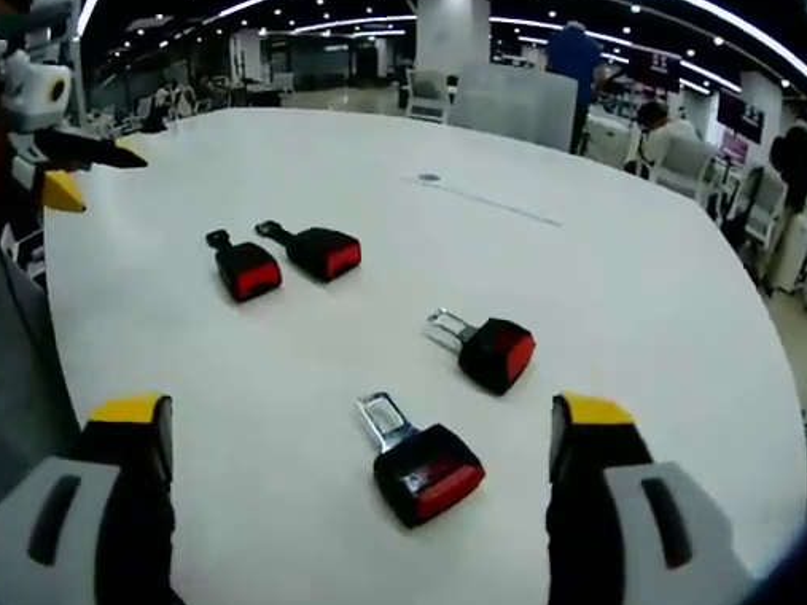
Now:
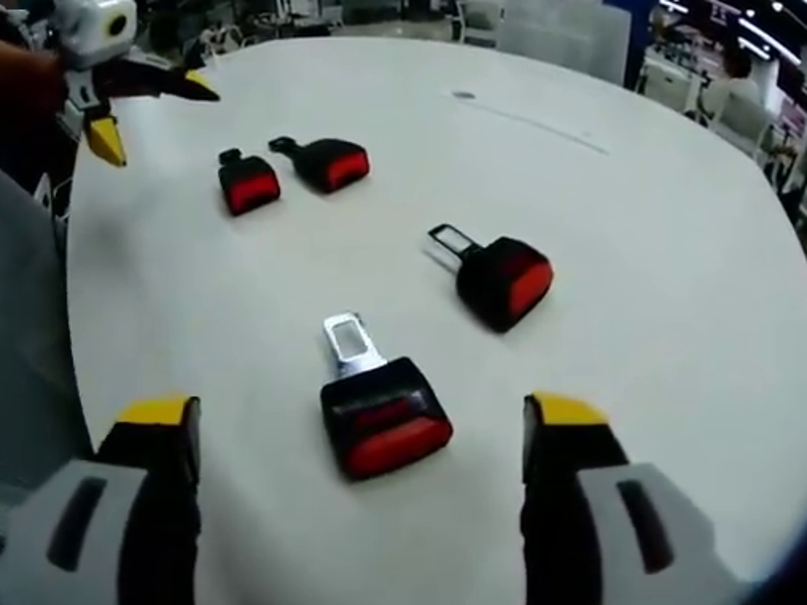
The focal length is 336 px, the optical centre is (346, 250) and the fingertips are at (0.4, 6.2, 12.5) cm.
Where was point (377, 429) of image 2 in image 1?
[430, 482]
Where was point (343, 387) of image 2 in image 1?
[394, 454]
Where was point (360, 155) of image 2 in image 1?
[354, 246]
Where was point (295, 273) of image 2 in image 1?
[313, 360]
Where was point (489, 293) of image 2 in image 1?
[488, 365]
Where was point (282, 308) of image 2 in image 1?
[309, 393]
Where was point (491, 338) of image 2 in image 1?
[493, 400]
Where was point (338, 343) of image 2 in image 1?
[372, 420]
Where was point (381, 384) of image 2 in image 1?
[425, 447]
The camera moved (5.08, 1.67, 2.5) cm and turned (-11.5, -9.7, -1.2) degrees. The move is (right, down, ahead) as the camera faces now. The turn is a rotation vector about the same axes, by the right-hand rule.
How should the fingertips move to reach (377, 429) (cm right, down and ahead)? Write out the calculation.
Same point in image 1: (430, 482)
Lens distortion: too large to triangulate
Depth: about 11.6 cm
Right of the camera: about 1.2 cm
Down from the camera: about 6.9 cm
From the fingertips = (right, down, depth) - fingertips = (1.2, 6.9, 11.6) - (0.4, 6.2, 12.5) = (0.8, 0.7, -0.9) cm
Between the fingers? yes
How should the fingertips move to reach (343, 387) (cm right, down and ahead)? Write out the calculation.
Same point in image 1: (394, 454)
Lens distortion: too large to triangulate
Depth: about 13.3 cm
Right of the camera: about -0.2 cm
Down from the camera: about 5.8 cm
From the fingertips = (right, down, depth) - fingertips = (-0.2, 5.8, 13.3) - (0.4, 6.2, 12.5) = (-0.6, -0.4, 0.8) cm
Between the fingers? maybe
